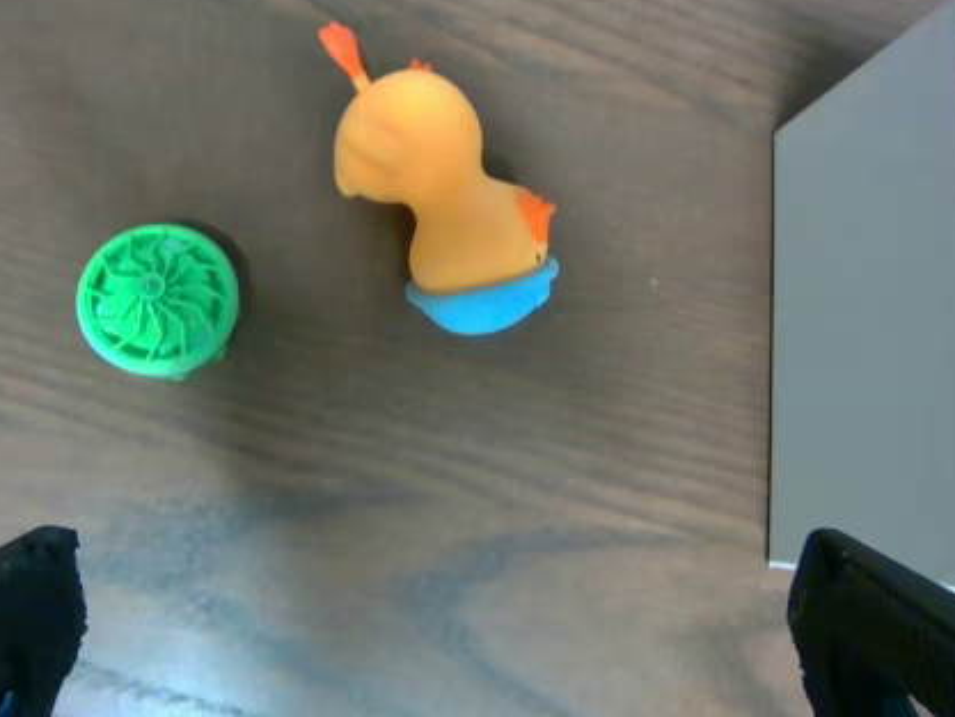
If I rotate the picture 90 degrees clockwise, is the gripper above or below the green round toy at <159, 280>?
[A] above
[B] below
B
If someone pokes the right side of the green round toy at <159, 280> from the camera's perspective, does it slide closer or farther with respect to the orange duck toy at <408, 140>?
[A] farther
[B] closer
A
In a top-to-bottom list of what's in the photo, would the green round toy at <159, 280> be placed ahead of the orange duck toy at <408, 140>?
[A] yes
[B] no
B
